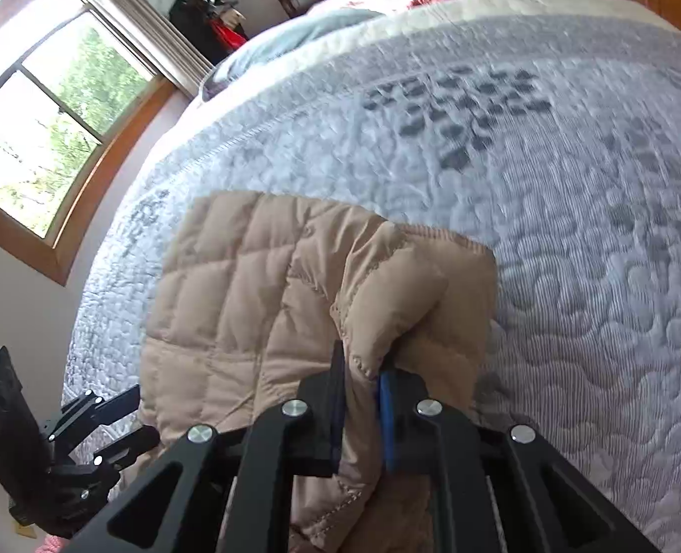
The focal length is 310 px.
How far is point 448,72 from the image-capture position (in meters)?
0.28

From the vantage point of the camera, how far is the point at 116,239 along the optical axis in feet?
1.98

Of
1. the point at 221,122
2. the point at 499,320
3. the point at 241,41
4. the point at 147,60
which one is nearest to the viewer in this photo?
the point at 499,320

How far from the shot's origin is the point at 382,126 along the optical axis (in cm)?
28.2

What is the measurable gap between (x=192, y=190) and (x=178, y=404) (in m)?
0.40

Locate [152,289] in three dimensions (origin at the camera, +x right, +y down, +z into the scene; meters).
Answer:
(-0.268, 0.018, 0.376)

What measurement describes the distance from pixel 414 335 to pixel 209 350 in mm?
106

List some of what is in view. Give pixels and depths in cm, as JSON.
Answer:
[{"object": "bed", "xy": [585, 198], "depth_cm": 15.6}, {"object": "tan quilted jacket", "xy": [272, 298], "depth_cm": 14.4}]

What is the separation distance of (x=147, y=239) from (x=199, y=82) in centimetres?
175.9

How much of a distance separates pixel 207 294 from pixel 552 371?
0.20m

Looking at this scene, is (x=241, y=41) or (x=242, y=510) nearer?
(x=242, y=510)

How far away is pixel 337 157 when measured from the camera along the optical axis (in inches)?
11.56

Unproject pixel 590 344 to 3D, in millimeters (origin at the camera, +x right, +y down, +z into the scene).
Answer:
(138, 38, 125)

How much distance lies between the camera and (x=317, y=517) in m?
0.09

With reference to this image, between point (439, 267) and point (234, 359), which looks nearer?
point (439, 267)

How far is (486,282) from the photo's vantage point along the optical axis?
119 mm

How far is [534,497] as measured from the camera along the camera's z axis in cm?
4.1

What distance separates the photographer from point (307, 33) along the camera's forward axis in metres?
0.74
